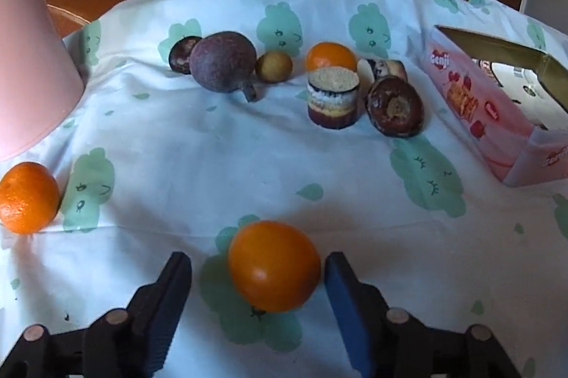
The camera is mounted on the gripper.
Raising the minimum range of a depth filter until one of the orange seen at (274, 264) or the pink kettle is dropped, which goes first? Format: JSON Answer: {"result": "the orange"}
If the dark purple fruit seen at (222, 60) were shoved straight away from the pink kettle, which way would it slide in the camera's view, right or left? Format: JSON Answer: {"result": "right"}
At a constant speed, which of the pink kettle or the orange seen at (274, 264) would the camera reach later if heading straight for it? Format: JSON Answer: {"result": "the pink kettle"}
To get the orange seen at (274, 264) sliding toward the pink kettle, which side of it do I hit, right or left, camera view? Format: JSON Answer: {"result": "right"}
